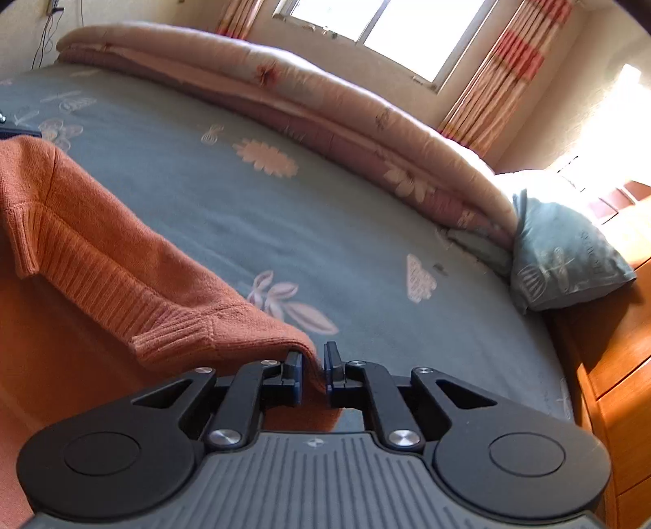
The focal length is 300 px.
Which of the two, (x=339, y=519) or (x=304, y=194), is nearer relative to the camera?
(x=339, y=519)

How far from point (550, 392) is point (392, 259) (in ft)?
1.539

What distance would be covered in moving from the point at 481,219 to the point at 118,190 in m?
0.864

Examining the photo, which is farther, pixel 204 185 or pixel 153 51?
pixel 153 51

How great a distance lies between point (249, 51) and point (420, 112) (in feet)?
5.578

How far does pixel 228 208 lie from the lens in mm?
424

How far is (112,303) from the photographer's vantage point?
13.4cm

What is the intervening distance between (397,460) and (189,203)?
418mm

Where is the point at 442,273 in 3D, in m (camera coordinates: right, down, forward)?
(0.262, -0.013, 0.590)

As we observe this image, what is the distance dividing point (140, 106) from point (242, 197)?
0.432 meters

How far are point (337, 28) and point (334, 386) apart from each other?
8.445 feet

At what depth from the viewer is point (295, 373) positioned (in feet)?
0.324

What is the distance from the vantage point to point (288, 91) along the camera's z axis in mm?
675

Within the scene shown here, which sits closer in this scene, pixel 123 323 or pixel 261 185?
pixel 123 323

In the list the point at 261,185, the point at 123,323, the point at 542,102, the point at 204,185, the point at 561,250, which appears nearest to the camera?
the point at 123,323

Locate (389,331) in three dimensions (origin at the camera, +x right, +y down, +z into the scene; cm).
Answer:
(9.7, 6.8, 38.9)

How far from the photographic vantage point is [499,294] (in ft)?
2.232

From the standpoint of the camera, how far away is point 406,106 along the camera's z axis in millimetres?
1909

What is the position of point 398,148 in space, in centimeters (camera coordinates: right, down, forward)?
(21.7, -34.2, 71.8)

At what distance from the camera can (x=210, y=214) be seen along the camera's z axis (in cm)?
39.8

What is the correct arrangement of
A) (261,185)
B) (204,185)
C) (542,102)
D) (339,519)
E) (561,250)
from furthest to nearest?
(542,102) > (561,250) > (261,185) > (204,185) > (339,519)

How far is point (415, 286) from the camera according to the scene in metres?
0.500

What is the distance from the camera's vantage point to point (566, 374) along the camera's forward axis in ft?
1.787
